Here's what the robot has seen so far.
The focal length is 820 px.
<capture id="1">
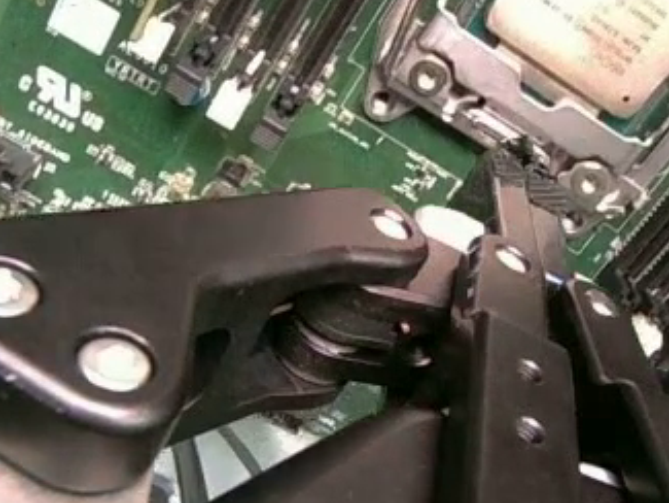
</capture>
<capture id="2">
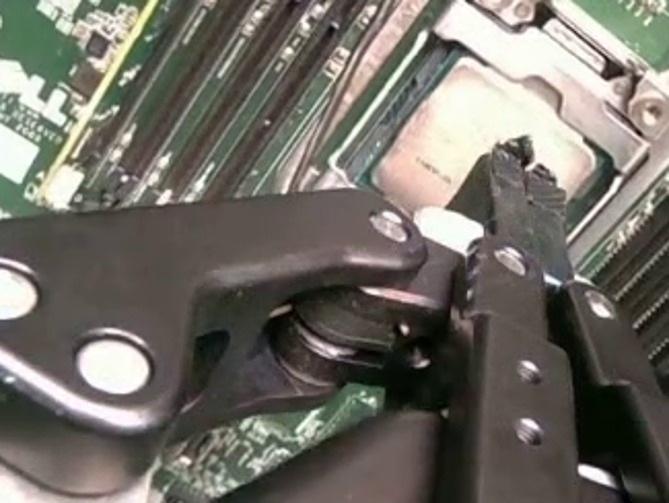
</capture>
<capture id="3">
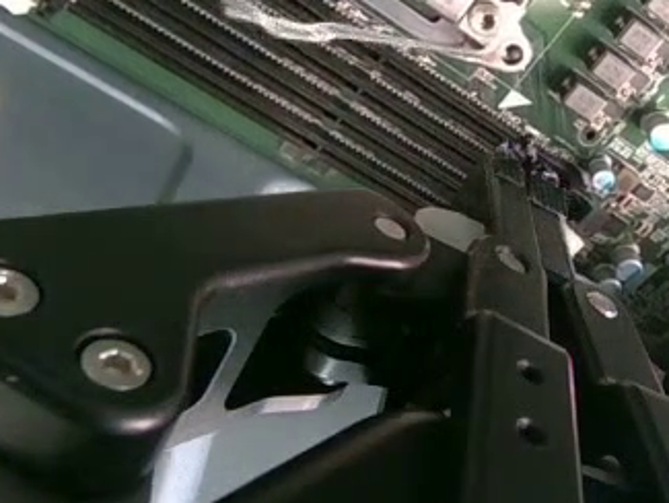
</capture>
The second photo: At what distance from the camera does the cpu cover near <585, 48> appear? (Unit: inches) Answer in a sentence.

The picture puts the cpu cover near <585, 48> at a depth of 6.9 in.

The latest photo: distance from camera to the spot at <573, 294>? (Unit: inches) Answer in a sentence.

The camera is separated from the spot at <573, 294> by 4.8 in.

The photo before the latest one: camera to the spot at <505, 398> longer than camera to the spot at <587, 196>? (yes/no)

No

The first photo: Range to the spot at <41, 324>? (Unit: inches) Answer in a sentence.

The camera is separated from the spot at <41, 324> by 2.9 in.

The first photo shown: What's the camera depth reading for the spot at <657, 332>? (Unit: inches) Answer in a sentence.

The distance from the camera to the spot at <657, 332> is 7.6 in.

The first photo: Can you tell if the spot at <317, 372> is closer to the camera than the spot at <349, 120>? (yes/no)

Yes

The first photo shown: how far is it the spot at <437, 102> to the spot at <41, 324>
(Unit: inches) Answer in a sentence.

The 3D distance between the spot at <437, 102> and the spot at <41, 324> comes to 5.0 in.

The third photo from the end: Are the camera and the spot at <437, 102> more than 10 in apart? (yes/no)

No

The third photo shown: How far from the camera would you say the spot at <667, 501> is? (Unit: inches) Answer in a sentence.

The spot at <667, 501> has a depth from the camera of 3.1 in.

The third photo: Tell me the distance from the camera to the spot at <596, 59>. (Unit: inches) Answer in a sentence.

Looking through the camera, the spot at <596, 59> is about 7.9 in away.

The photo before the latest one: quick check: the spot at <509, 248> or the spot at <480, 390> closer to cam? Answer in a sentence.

Of the spot at <509, 248> and the spot at <480, 390>, the lower depth value goes to the spot at <480, 390>.

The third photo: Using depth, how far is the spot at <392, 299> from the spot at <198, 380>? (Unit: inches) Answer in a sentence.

From the spot at <392, 299> to the spot at <198, 380> it is 1.1 in.

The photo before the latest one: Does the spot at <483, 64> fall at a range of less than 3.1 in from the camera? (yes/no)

No

